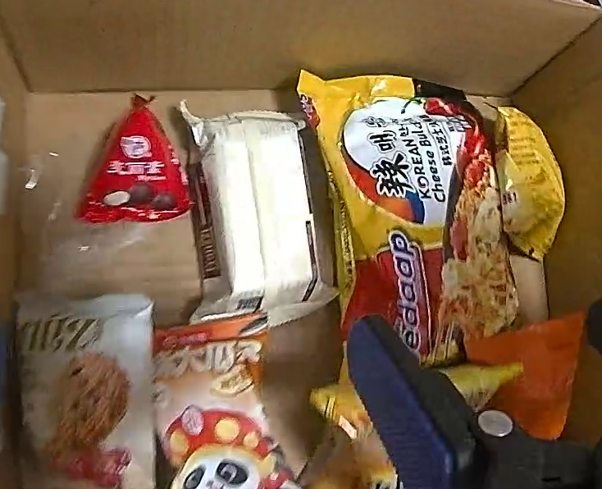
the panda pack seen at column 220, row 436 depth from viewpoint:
205 mm.
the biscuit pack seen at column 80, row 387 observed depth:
190 mm.
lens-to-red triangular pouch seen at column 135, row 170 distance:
226 mm.
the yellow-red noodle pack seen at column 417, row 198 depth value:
250 mm.
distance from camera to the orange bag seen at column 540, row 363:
243 mm.
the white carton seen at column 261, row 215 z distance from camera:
237 mm.
